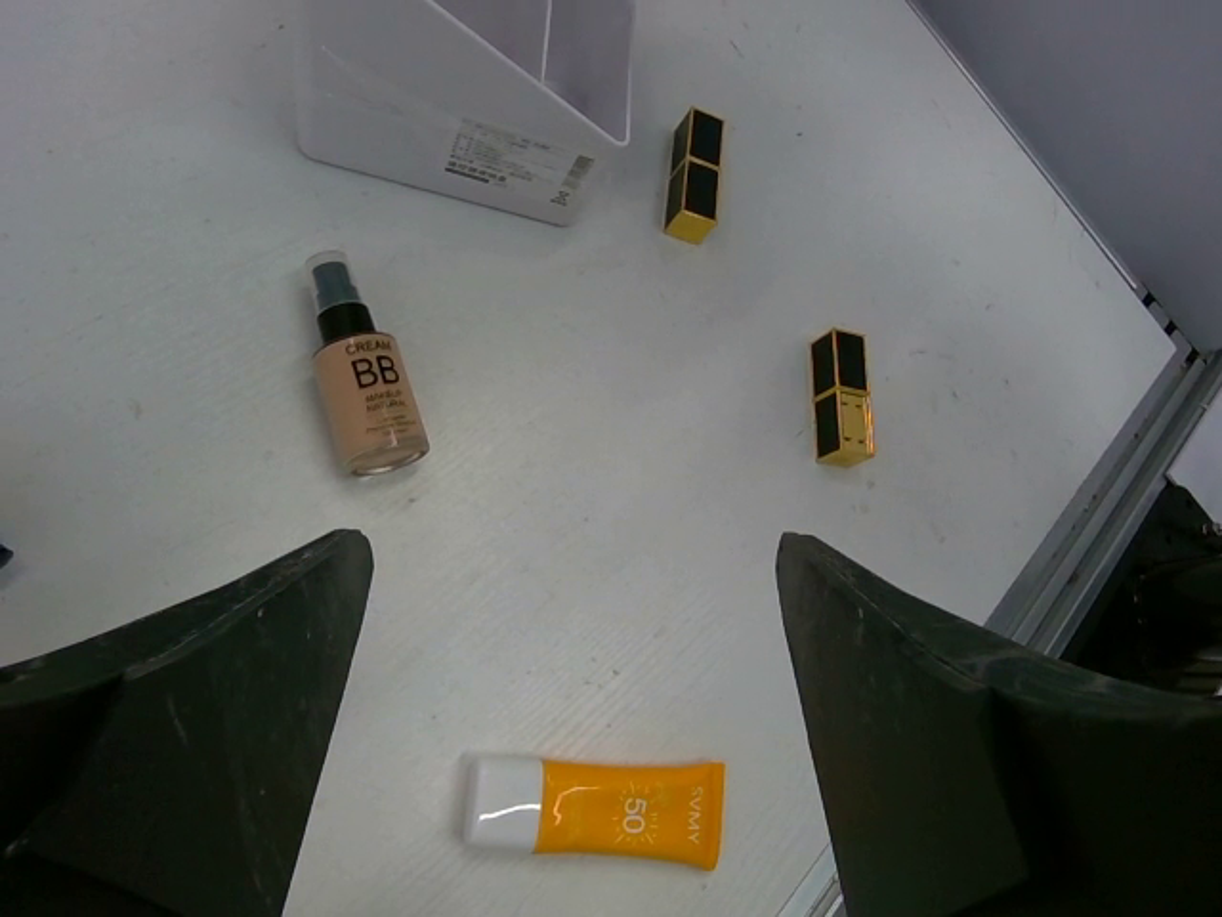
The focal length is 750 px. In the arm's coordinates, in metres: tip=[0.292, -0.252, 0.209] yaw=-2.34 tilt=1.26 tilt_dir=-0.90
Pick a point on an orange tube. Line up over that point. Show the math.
Orange tube: pixel (596, 810)
Spot straight below the gripper: (417, 648)
Error right in the picture ≈ 0.075 m
Error up in the picture ≈ -0.063 m
Picture right, in the arm's axes = (cos(yaw), sin(yaw)) = (cos(-2.34), sin(-2.34)) = (-0.696, -0.718)
Picture up, in the arm's axes = (-sin(yaw), cos(yaw)) = (0.718, -0.696)
Move = error right · picture right + error up · picture up = 0.075 · (-0.696, -0.718) + (-0.063) · (0.718, -0.696) = (-0.097, -0.010) m
New position = tip + move = (0.292, -0.252) + (-0.097, -0.010) = (0.195, -0.262) m
Distance to move = √((-0.097)² + (-0.010)²) = 0.098 m
Lined up before moving (within 0.02 m)? 0.098 ≥ 0.02, so no
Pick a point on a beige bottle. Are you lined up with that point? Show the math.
Beige bottle: pixel (367, 381)
Spot straight below the gripper: (417, 648)
Error right in the picture ≈ -0.034 m
Error up in the picture ≈ 0.100 m
Picture right, in the arm's axes = (cos(yaw), sin(yaw)) = (cos(-2.34), sin(-2.34)) = (-0.696, -0.718)
Picture up, in the arm's axes = (-sin(yaw), cos(yaw)) = (0.718, -0.696)
Move = error right · picture right + error up · picture up = -0.034 · (-0.696, -0.718) + 0.100 · (0.718, -0.696) = (0.095, -0.045) m
New position = tip + move = (0.292, -0.252) + (0.095, -0.045) = (0.387, -0.297) m
Distance to move = √(0.095² + (-0.045)²) = 0.105 m
Lined up (within 0.02 m)? 0.105 ≥ 0.02, so no
